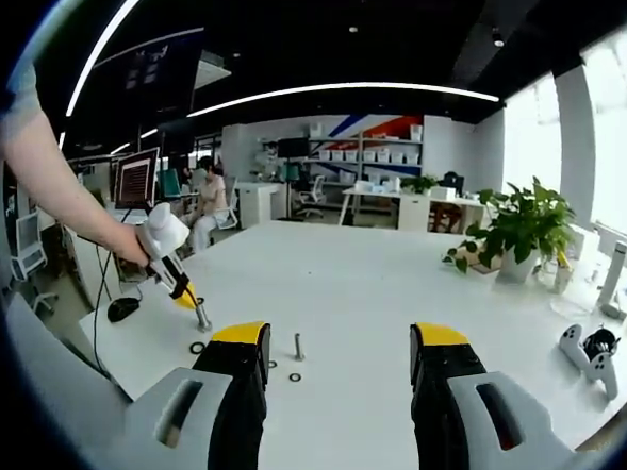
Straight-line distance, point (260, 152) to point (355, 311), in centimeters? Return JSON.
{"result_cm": 649.3}

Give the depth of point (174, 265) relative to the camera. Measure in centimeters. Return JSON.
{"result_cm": 35.3}

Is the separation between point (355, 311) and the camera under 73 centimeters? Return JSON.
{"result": true}

